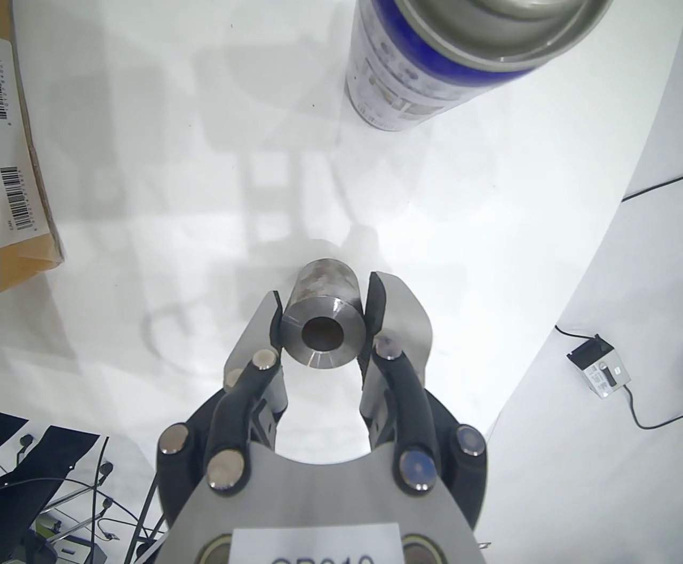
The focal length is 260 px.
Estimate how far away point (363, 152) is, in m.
0.12
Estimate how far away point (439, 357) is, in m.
0.18
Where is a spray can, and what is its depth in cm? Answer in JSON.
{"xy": [427, 64], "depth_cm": 4.7}
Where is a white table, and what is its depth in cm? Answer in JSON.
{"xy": [160, 133], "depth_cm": 12.3}
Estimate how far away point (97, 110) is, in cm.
11.8
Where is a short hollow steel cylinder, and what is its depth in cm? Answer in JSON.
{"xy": [323, 315], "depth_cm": 10.3}
